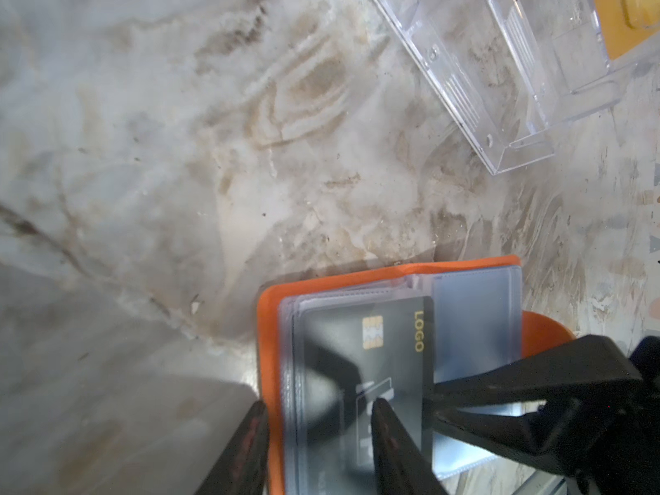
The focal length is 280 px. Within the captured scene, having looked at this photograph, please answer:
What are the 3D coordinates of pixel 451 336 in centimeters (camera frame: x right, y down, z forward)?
(5.6, 3.9, 13.0)

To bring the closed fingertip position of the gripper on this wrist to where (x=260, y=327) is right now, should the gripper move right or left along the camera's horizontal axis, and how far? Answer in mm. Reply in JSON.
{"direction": "left", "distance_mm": 20}

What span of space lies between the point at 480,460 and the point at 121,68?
21.1 cm

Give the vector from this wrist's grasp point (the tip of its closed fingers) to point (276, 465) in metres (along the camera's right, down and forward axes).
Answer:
(-0.015, 0.018, 0.004)

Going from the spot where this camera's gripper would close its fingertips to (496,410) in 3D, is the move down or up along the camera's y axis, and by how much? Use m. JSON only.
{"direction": "down", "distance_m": 0.018}

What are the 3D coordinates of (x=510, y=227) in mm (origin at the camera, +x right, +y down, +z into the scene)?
(125, -13, 199)

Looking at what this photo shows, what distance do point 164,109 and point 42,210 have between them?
0.126 feet

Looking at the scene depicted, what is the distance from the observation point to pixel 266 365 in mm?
94

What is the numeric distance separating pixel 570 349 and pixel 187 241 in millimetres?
145

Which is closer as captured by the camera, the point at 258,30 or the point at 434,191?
the point at 258,30

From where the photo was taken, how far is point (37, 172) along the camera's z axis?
0.064 metres

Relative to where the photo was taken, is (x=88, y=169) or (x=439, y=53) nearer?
(x=88, y=169)

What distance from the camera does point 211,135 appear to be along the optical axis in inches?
3.39

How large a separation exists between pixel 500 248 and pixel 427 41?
126 millimetres

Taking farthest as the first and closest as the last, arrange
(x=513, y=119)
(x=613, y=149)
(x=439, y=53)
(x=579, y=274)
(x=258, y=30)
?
1. (x=613, y=149)
2. (x=579, y=274)
3. (x=513, y=119)
4. (x=439, y=53)
5. (x=258, y=30)

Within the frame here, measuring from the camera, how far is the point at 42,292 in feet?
0.210

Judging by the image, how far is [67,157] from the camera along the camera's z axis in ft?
0.220

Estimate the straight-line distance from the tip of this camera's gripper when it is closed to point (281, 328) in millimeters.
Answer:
31

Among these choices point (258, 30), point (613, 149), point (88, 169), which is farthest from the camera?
point (613, 149)

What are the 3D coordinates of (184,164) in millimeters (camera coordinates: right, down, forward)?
(-43, -23, 82)

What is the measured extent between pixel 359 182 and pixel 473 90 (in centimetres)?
10.3

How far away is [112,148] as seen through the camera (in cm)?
7.2

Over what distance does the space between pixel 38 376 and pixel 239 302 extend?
1.98 inches

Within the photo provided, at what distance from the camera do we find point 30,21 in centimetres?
6.4

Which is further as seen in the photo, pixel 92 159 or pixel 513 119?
pixel 513 119

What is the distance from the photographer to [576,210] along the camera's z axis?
275 millimetres

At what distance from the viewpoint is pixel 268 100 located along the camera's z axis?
0.097 m
